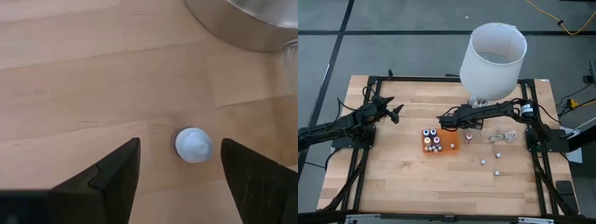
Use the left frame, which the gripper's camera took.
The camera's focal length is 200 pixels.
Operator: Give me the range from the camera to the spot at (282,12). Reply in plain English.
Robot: The depth is 4.4 inches.
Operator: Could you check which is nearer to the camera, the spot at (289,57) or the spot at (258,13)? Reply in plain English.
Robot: It looks like the spot at (258,13) is nearer.
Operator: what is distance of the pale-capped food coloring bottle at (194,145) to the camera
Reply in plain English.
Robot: Maybe 3.9 inches.
